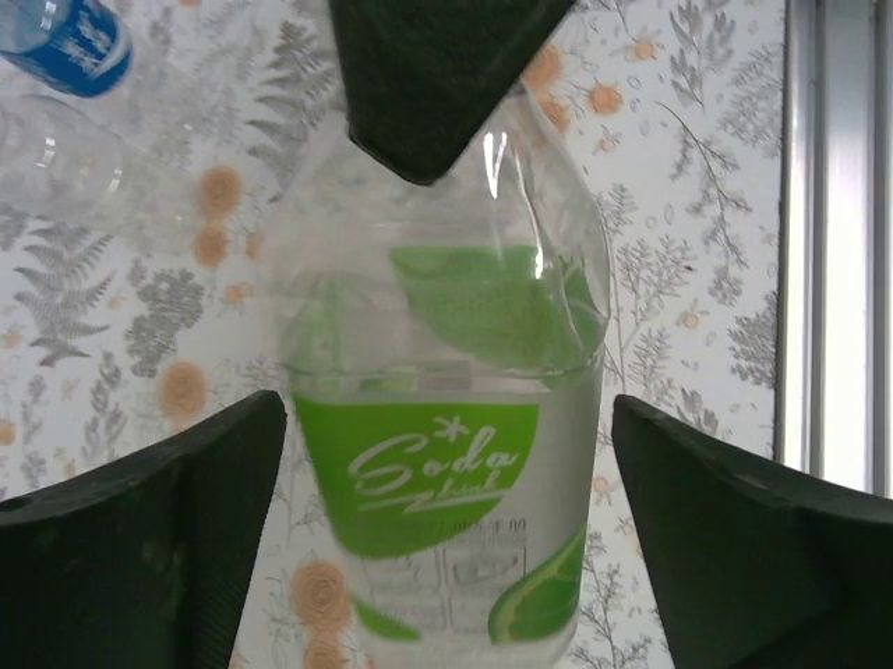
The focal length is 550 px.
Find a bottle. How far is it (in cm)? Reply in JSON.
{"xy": [70, 170], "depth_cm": 30.4}
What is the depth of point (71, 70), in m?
0.32
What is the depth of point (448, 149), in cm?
6.8
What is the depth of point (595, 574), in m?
0.31
